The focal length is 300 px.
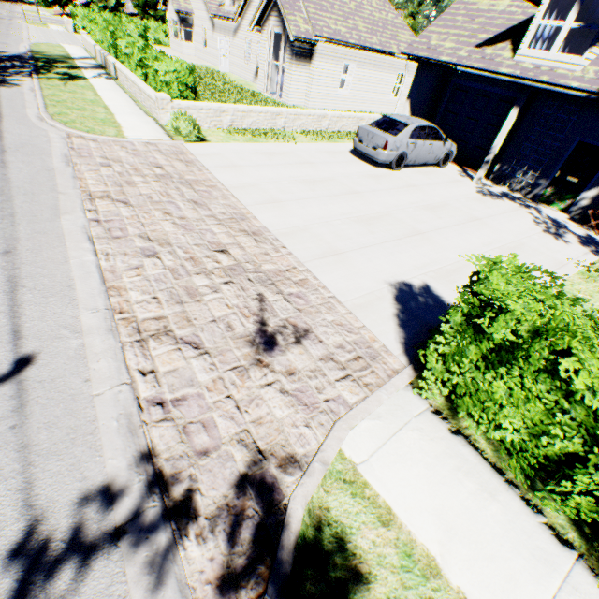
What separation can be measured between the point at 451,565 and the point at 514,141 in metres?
14.3

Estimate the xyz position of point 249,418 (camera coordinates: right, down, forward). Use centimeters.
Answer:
(-55, 131, 329)

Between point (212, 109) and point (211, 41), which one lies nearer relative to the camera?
point (212, 109)

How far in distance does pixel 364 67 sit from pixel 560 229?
16407mm

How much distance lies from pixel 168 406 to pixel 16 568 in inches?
58.6

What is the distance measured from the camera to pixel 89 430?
2957mm

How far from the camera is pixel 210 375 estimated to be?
362 cm

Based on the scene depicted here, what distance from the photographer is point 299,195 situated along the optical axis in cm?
827

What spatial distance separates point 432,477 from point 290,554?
5.29 ft

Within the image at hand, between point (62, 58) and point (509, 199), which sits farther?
point (62, 58)

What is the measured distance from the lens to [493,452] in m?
3.42

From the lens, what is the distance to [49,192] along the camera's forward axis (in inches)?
244

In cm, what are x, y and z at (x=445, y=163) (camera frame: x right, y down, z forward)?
(629, -588, 1294)

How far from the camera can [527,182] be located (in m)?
11.7

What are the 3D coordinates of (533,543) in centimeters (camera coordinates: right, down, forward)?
(219, 228, 280)

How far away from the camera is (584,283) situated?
23.5 ft

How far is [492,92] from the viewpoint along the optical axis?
12883mm

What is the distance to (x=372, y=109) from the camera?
21.6 m

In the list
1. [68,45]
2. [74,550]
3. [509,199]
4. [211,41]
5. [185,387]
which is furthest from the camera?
[211,41]

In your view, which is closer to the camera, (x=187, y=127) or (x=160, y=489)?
(x=160, y=489)

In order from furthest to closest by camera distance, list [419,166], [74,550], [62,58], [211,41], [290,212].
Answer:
[211,41] > [62,58] > [419,166] > [290,212] > [74,550]

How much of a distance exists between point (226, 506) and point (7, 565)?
157 centimetres

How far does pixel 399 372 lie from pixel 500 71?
12039mm
